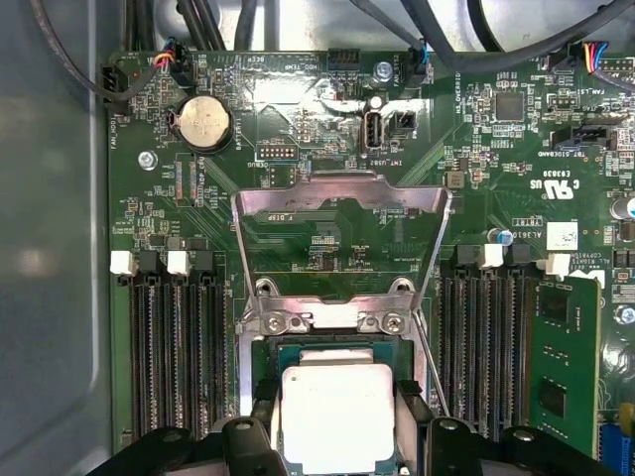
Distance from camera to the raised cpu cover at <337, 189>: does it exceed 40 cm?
no

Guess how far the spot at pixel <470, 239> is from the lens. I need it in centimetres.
~16 cm

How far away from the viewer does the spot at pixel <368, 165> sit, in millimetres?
~159 mm

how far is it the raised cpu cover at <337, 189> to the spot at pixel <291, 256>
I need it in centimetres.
~3 cm

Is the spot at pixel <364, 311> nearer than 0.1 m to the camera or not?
no

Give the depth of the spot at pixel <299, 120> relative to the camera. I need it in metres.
~0.16 m

